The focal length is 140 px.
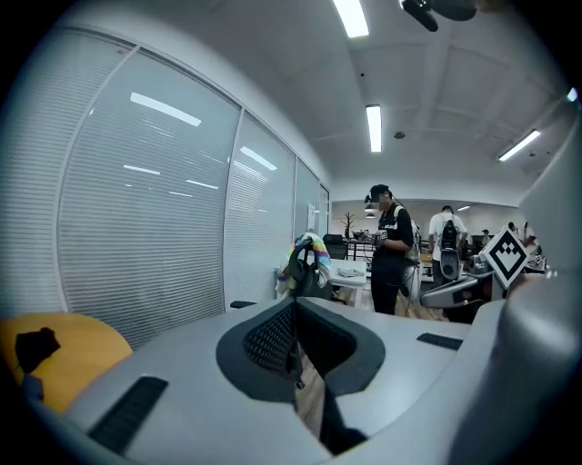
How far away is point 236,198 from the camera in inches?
42.37

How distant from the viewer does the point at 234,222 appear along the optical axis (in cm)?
107.0

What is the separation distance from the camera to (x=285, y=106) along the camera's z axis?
1567mm

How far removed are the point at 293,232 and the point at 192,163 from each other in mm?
1435

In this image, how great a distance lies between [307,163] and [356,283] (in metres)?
2.079

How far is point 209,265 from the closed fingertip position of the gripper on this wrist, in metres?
1.001

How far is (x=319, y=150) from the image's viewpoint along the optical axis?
279.5cm

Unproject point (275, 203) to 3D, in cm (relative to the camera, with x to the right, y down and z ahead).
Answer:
(-19.5, -33.1, 154.9)

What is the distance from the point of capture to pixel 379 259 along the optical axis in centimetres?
112.5

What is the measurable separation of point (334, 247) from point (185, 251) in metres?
2.045

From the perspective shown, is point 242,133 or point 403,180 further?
point 403,180

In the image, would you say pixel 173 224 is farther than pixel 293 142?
No

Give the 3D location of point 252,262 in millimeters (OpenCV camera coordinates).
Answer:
(-388, 282, 1269)

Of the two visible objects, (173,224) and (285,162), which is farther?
(285,162)

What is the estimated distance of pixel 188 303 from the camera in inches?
28.54

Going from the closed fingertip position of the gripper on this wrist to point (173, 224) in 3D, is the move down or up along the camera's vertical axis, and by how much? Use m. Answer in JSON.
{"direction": "up", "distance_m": 0.100}

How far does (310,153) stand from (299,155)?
0.551 metres

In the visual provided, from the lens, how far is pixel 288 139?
1715mm

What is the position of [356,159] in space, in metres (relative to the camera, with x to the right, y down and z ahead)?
(1.755, -2.049, 3.375)

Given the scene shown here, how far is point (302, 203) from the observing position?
214.3 cm

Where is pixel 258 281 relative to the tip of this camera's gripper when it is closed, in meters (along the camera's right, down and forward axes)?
(-0.360, 0.456, 1.236)

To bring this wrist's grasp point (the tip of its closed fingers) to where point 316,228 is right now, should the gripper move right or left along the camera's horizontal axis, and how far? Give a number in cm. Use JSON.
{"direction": "right", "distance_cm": 44.7}

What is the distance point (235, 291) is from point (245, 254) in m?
0.341

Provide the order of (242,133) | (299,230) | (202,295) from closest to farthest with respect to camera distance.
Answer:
(202,295), (242,133), (299,230)

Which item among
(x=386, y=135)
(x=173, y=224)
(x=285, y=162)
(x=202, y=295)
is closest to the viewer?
(x=173, y=224)

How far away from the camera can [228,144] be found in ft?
3.077

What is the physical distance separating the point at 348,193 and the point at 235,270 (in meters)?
3.397
